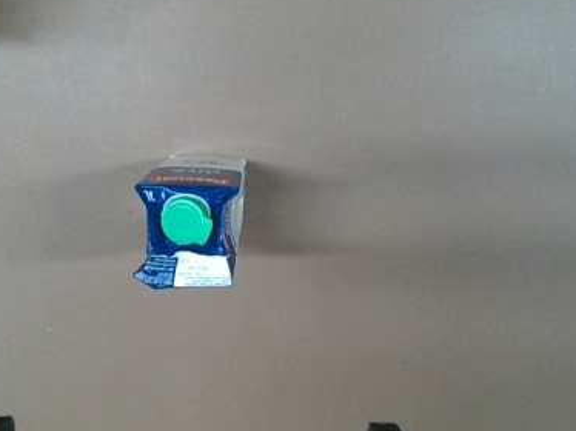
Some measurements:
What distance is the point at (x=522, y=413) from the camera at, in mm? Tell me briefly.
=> The point at (x=522, y=413) is at a depth of 657 mm.
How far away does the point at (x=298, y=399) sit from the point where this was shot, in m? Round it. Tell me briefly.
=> The point at (x=298, y=399) appears at a camera distance of 0.64 m.
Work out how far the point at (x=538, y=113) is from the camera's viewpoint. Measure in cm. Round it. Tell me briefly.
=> Relative to the camera, the point at (x=538, y=113) sits at a depth of 59 cm.
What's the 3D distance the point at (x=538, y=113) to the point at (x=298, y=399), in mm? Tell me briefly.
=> The real-world distance between the point at (x=538, y=113) and the point at (x=298, y=399) is approximately 374 mm.
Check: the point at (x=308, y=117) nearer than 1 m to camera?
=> yes
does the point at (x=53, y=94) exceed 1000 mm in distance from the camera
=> no
